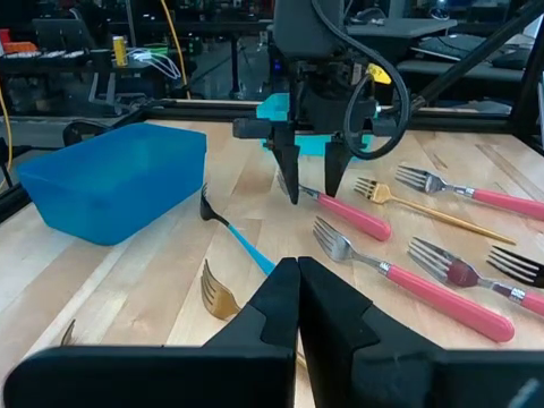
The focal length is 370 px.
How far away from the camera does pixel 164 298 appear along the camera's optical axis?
0.993ft

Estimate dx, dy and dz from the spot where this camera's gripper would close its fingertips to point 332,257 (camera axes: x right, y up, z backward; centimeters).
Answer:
(5.1, -3.2, -24.5)

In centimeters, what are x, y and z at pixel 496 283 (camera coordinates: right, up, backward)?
(18.4, -6.6, -30.4)

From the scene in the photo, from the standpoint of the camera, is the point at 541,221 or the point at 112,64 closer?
the point at 541,221

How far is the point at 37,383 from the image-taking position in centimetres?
3.5

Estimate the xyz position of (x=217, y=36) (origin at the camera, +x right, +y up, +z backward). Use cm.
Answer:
(-58.2, 176.2, -385.8)

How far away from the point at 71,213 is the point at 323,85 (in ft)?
0.899

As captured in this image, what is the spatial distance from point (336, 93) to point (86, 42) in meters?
2.320

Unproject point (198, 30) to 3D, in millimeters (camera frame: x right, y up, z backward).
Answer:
(-732, 1737, -3646)

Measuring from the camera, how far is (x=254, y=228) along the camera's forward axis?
40.0 cm

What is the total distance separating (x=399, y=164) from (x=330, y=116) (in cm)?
24.5

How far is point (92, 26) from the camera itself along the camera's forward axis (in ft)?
9.530

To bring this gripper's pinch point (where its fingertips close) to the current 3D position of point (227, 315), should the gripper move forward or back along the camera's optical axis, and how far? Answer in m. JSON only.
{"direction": "forward", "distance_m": 0.176}

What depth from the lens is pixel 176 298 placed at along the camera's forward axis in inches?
11.92

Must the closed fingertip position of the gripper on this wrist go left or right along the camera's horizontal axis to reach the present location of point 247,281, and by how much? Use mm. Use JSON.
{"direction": "left", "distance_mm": 28}

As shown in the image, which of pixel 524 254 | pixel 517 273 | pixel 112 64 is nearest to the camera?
pixel 517 273

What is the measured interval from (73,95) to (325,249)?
3839 mm

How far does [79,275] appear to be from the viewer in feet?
1.068

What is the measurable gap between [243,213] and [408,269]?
0.187m

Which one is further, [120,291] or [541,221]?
[541,221]

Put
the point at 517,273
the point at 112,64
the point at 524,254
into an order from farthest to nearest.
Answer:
the point at 112,64 → the point at 524,254 → the point at 517,273

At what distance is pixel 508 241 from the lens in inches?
15.10

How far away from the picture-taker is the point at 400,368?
44mm

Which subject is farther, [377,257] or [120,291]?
[377,257]

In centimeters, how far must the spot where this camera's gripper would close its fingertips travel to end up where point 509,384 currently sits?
7.6

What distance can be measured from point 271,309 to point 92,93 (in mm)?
3459

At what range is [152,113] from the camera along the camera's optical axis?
2.492ft
